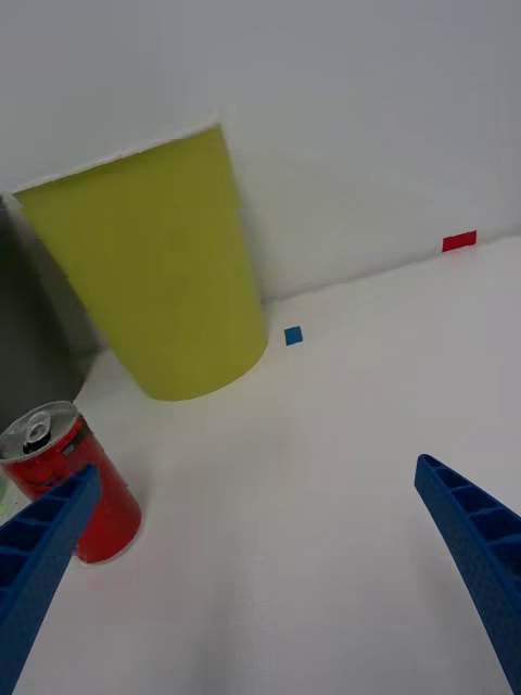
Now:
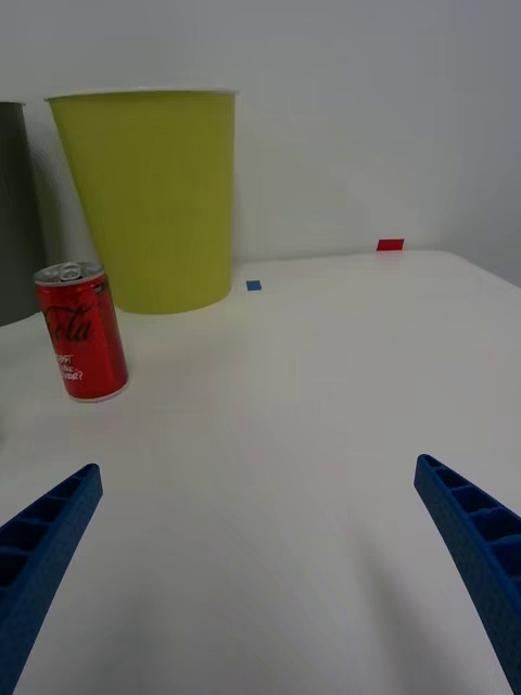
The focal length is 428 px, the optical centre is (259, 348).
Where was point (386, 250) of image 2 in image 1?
[454, 248]
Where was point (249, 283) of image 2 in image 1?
[287, 333]
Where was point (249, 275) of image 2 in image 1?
[288, 319]
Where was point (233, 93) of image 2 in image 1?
[216, 129]
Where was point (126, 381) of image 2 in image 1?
[139, 524]
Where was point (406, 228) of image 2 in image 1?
[478, 217]
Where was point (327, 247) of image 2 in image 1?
[379, 260]
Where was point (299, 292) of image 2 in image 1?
[348, 339]
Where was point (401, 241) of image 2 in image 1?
[472, 234]
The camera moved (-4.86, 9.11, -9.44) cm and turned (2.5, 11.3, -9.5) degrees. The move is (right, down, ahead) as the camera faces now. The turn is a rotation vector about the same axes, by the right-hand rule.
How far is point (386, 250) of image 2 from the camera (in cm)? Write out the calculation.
In image 1: (454, 248)
Lens distortion: small
Without the rotation = (454, 248) rotated by (-2.5, -11.3, 9.5) degrees = (370, 298)
Parallax in y = 298 − 250 = 48 px
Pixels from centre = 298 − 348 = -50 px
Depth = (focal length × move down − pixels from centre × move ahead) / parallax = (428 × 9.11 − (-50) × (-9.44)) / 48 = (3899.08 − 472) / 48 = 3427.08 / 48 = 71.4 cm
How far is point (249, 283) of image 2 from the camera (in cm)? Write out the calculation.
In image 1: (287, 333)
Lens distortion: small
Without the rotation = (287, 333) rotated by (-2.5, -11.3, 9.5) degrees = (203, 349)
Parallax in y = 349 − 283 = 66 px
Pixels from centre = 349 − 348 = 1 px
Depth = (focal length × move down − pixels from centre × move ahead) / parallax = (428 × 9.11 − 1 × (-9.44)) / 66 = (3899.08 − (-9.44)) / 66 = 3908.52 / 66 = 59.2 cm
